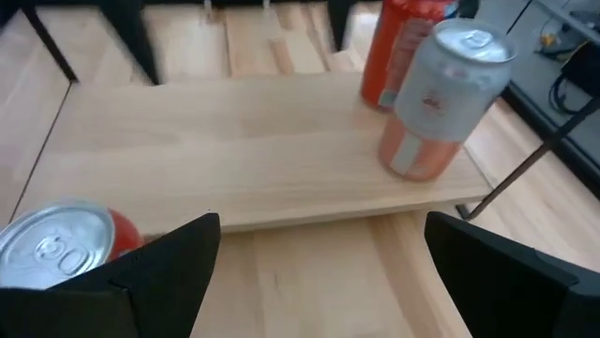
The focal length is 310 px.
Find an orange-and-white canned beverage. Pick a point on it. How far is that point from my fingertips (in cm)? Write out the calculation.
Where the fingertips would meet: pixel (327, 223), depth ≈ 10.9 cm
Orange-and-white canned beverage: pixel (459, 71), depth ≈ 19.9 cm
Ahead = object depth − fingertip depth = 19.9 − 10.9 = 9.0 cm
Right of the fingertips ≈ 9.6 cm
Down from the fingertips ≈ -8.4 cm
Distance = √(ahead² + right² + down²) = √(9.0² + 9.6² + (-8.4)²) = 15.6 cm
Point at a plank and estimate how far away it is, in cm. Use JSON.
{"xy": [250, 148], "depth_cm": 29.8}
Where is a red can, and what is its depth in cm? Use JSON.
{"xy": [409, 17], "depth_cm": 25.9}
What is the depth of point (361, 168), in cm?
29.2
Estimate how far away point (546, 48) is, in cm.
222.6
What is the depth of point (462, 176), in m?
0.294
